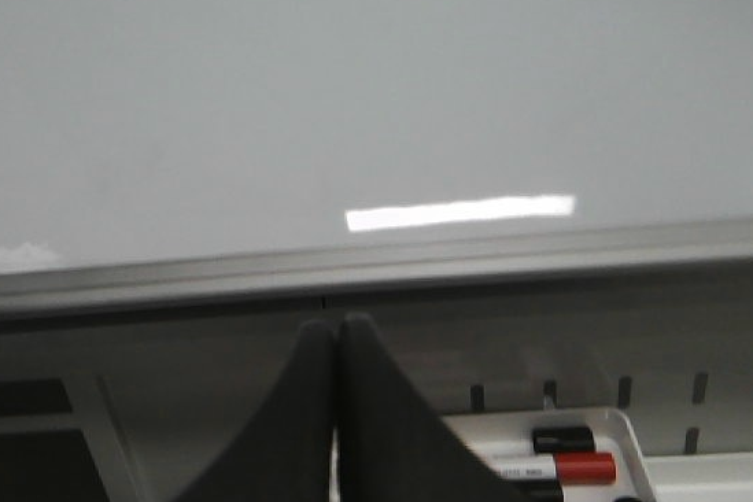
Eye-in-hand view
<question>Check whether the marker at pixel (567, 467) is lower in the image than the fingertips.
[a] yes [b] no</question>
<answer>[a]</answer>
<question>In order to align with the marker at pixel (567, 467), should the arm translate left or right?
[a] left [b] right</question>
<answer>[b]</answer>
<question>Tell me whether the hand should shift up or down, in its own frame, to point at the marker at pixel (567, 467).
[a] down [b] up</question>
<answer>[a]</answer>
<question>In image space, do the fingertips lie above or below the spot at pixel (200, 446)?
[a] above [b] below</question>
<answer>[a]</answer>
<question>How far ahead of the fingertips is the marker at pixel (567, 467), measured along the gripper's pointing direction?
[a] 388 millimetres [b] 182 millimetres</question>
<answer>[b]</answer>
